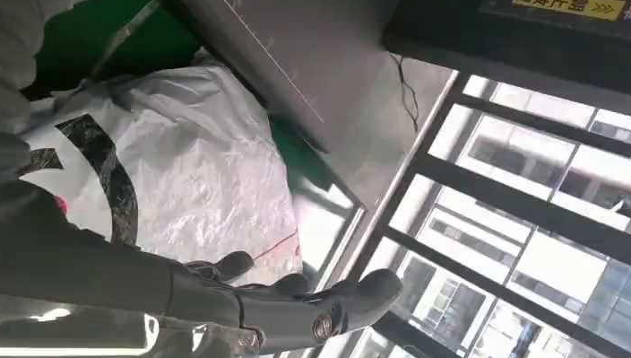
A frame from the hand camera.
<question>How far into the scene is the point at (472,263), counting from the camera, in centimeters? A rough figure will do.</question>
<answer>The camera is 271cm from the point at (472,263).</answer>
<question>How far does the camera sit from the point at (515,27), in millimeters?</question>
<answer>Depth: 411mm.</answer>
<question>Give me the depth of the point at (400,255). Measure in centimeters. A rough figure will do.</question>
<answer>Around 290cm.</answer>
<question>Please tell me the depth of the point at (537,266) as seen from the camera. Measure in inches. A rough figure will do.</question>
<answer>Its depth is about 101in.</answer>
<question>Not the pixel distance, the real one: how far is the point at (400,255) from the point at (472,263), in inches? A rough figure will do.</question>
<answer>Just about 19in.</answer>
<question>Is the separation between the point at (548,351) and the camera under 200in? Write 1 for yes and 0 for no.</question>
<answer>1</answer>
